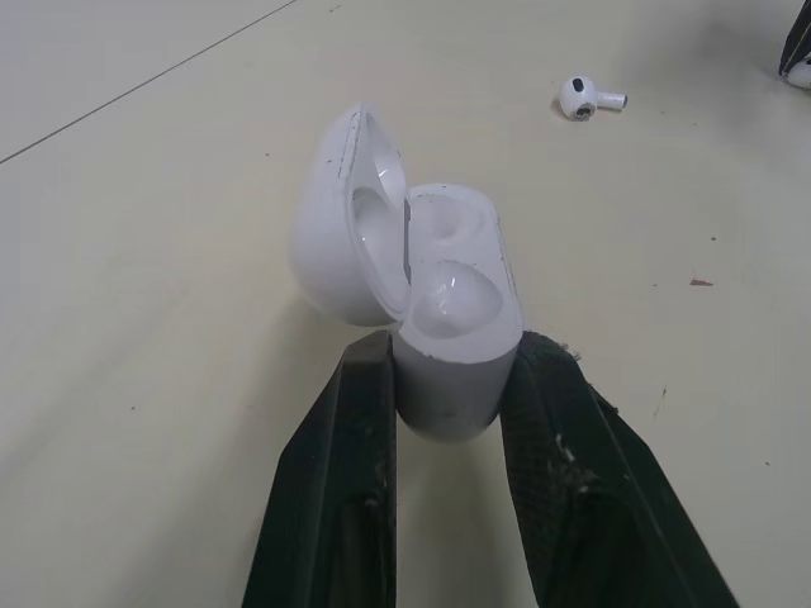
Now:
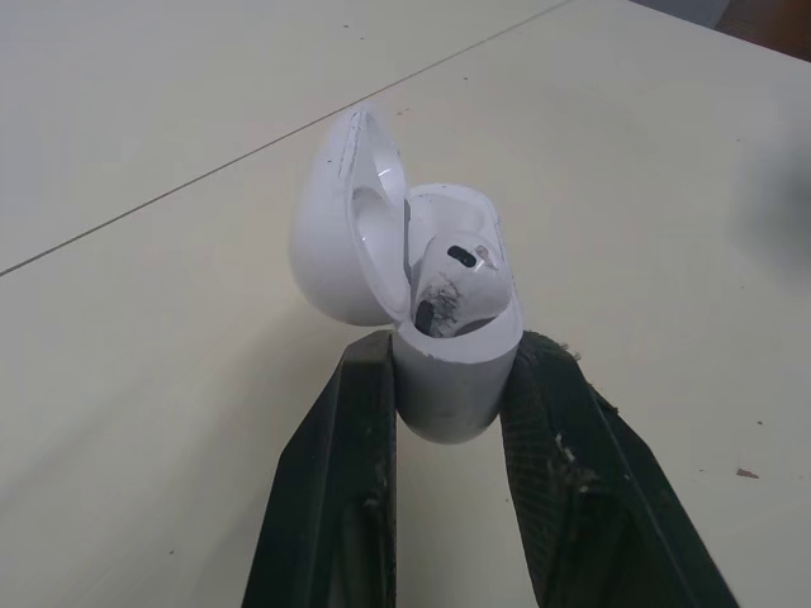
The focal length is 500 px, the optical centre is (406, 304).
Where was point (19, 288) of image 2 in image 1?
out of view
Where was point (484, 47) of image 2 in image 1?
out of view
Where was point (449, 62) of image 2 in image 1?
out of view
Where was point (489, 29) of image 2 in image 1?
out of view
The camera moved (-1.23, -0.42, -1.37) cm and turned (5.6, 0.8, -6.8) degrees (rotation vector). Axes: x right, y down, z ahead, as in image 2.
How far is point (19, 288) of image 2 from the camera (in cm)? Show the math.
Match in image 1: out of view, so can't triangulate
Depth by eye: about 17.0 cm
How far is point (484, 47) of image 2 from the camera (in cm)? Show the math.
Match in image 1: out of view, so can't triangulate
Depth by eye: about 37.4 cm
